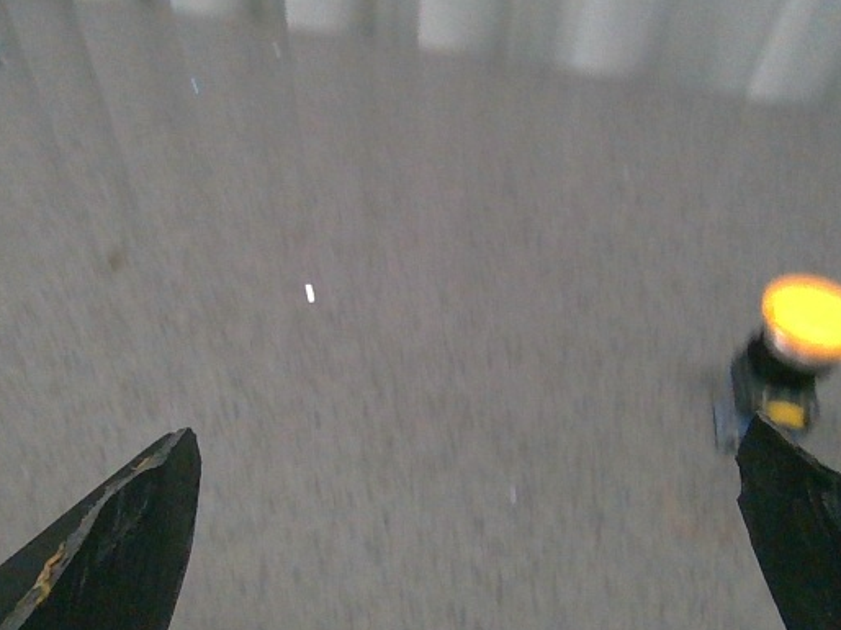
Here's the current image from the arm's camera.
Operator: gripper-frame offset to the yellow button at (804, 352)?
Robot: right: 14.3 centimetres, down: 6.6 centimetres, forward: 12.3 centimetres
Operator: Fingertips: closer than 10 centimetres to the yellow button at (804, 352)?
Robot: no
